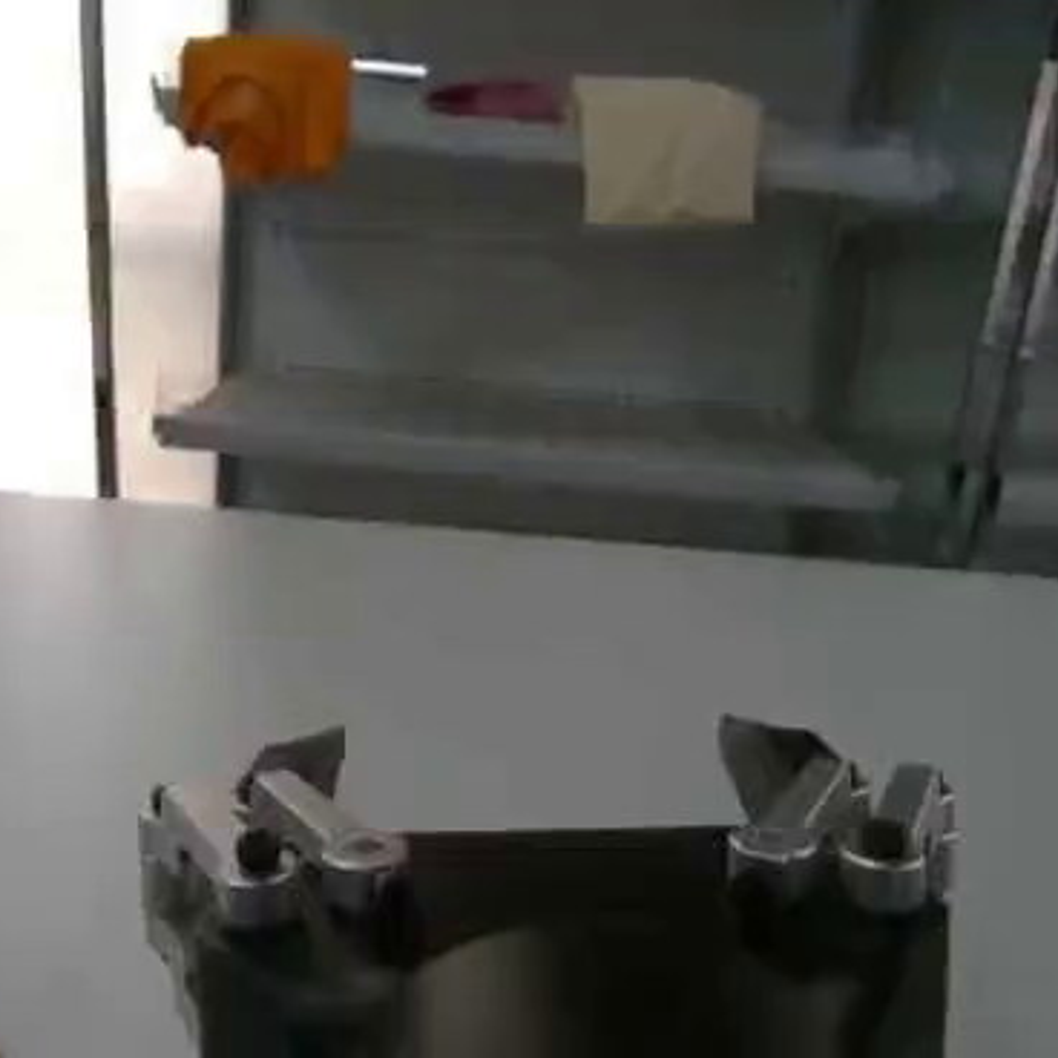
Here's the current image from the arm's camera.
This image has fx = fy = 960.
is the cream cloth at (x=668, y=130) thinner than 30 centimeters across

Yes

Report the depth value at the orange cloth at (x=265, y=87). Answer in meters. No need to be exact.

That's 1.02 meters.

